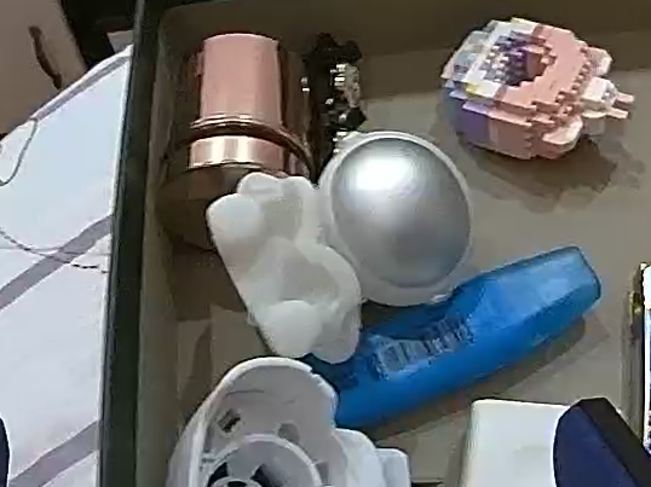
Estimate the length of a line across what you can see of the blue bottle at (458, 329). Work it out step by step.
True span ≈ 2.4 cm
Endpoints: (445, 296), (480, 381)
Span in pixels = √((480 - 445)² + (381 - 296)²) = 92 px
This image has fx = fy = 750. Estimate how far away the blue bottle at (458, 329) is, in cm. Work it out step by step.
Distance = focal length × true span / span in pixels = 750 × 2.4 / 92 = 19.6 cm
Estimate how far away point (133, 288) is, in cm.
18.1
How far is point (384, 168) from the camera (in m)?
0.182
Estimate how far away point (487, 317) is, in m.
0.189
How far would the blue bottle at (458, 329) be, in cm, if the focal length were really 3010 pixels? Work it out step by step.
Distance = focal length × true span / span in pixels = 3010 × 2.4 / 92 = 78.5 cm
